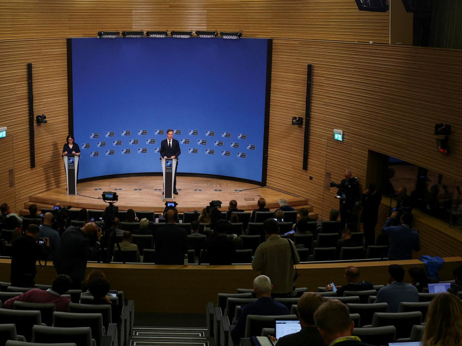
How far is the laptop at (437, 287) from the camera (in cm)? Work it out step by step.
Opposite edges: (427, 289), (450, 287)
True span ≈ 23.5 cm
Apparent span = sqrt((450 - 427)^2 + (289 - 287)^2) = 23 px
Focal length ≈ 590 px
Distance from the camera = focal length * true span / apparent span = 590 * 23.5 / 23 = 602.8 cm
